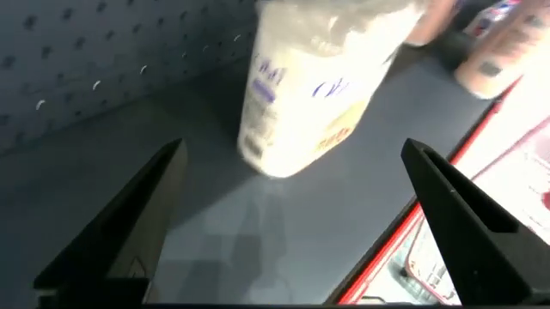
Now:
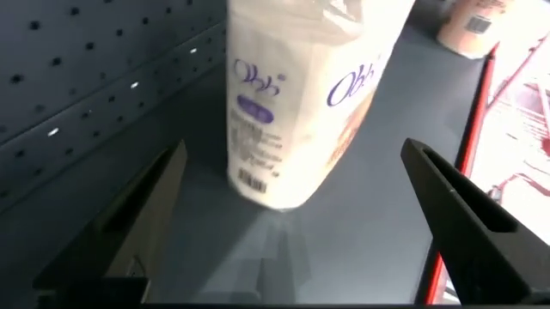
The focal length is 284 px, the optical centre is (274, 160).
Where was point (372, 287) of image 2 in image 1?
[324, 249]
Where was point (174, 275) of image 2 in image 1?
[180, 201]
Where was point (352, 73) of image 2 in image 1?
[333, 81]
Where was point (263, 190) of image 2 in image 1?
[259, 156]
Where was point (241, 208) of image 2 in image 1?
[240, 168]
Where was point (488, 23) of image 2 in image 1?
[498, 70]
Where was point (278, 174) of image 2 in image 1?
[271, 144]
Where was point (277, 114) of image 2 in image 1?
[276, 97]
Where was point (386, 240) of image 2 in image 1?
[346, 220]
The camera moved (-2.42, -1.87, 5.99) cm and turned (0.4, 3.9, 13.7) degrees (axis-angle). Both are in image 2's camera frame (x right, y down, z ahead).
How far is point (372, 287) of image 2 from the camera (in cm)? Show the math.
Match in image 1: (324, 249)
Lens distortion: small
Corrected for the turn = (324, 249) rotated by (-0.4, -3.9, -13.7) degrees = (324, 238)
Shift in y = 238 - 287 = -49 px
Pixels from centre = 238 - 160 = 78 px
Depth = (focal length * move down - pixels from centre * move ahead) / shift = (284 * (-1.87) - 78 * 5.99) / (-49) = (-531.08 - 467.22) / (-49) = -998.3 / (-49) = 20.4 cm
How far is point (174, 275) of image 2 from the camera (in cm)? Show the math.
Match in image 1: (180, 201)
Lens distortion: small
Corrected for the turn = (180, 201) rotated by (-0.4, -3.9, -13.7) degrees = (171, 228)
Shift in y = 228 - 275 = -47 px
Pixels from centre = 228 - 160 = 68 px
Depth = (focal length * move down - pixels from centre * move ahead) / shift = (284 * (-1.87) - 68 * 5.99) / (-47) = (-531.08 - 407.32) / (-47) = -938.4 / (-47) = 20.0 cm
